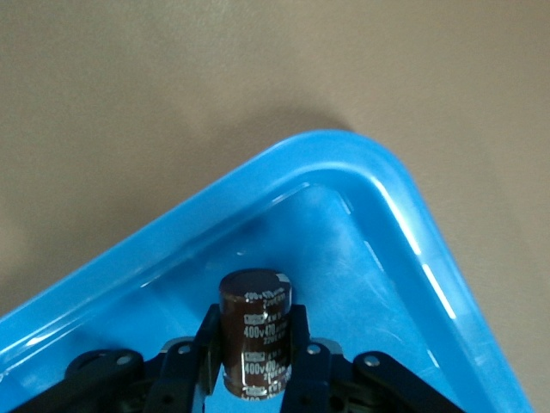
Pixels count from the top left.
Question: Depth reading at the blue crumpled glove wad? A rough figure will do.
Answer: No blue crumpled glove wad in this image.

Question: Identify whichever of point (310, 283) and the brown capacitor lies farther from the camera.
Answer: Point (310, 283).

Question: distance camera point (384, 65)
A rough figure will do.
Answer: ~140 mm.

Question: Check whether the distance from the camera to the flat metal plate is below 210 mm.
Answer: Not visible.

